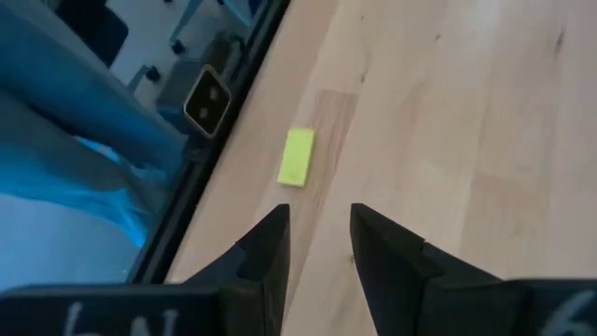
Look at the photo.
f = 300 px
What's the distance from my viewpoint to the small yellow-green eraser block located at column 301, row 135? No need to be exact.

242 mm

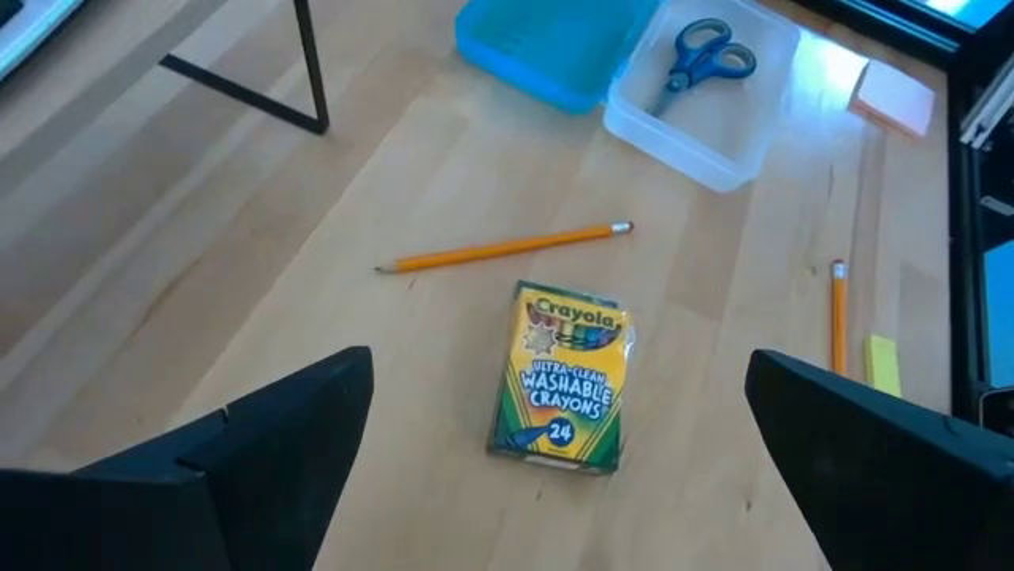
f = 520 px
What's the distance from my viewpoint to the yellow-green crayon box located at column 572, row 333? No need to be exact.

311 mm

